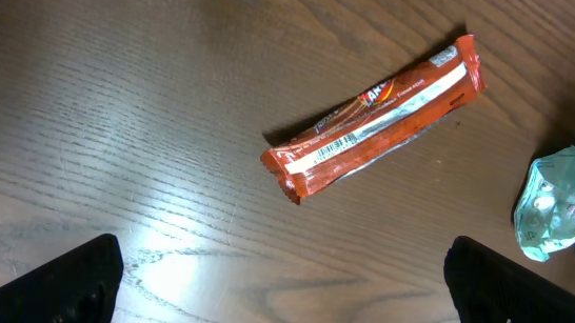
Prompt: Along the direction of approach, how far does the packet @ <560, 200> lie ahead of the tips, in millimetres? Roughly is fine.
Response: 172 mm

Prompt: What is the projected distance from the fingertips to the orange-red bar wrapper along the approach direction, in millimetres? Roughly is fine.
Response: 154 mm

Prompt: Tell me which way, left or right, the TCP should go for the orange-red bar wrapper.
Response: Right

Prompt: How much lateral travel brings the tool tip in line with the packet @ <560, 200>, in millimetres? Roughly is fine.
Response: Right by 246 mm

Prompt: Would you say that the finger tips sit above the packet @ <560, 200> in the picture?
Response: No

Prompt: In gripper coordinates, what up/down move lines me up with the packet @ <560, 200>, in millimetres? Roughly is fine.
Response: Down by 111 mm

